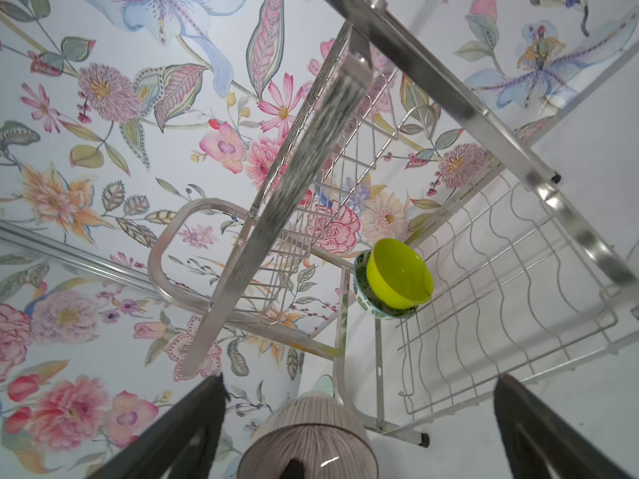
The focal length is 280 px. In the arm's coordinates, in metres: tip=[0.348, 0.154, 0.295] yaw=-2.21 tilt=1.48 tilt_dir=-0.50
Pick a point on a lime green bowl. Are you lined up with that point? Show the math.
Lime green bowl: at (397, 271)
Spot straight below the gripper: right of the picture
Offset right in the picture ≈ -0.143 m
Offset up in the picture ≈ 0.284 m
Picture right, in the arm's axes = (cos(yaw), sin(yaw)) = (cos(-2.21), sin(-2.21)) = (-0.597, -0.803)
Picture up, in the arm's axes = (-sin(yaw), cos(yaw)) = (0.803, -0.597)
Move = offset right × picture right + offset up × picture up = -0.143 × (-0.597, -0.803) + 0.284 × (0.803, -0.597) = (0.313, -0.055) m
Goal = tip + move = (0.348, 0.154) + (0.313, -0.055) = (0.661, 0.099) m
Distance to move = √(0.313² + (-0.055)²) = 0.318 m
Lined up (within 0.02 m)? 0.318 ≥ 0.02, so no
